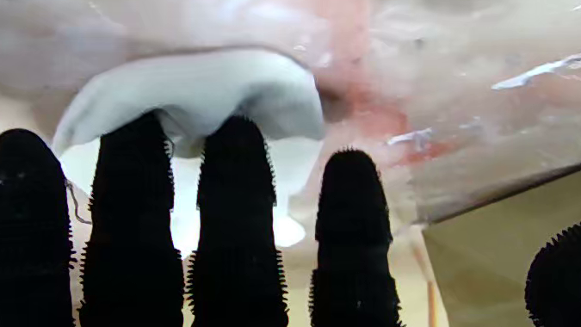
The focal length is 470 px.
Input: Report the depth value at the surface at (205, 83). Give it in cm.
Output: It's roughly 11.1 centimetres from the lens.
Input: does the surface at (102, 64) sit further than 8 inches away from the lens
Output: No.
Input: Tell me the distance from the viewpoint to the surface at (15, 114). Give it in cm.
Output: 11.8 centimetres, roughly.
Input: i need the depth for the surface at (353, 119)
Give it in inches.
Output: About 5.9 inches.
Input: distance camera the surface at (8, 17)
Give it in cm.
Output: Looks like 8.7 centimetres.
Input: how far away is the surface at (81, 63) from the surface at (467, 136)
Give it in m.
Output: ~0.133 metres
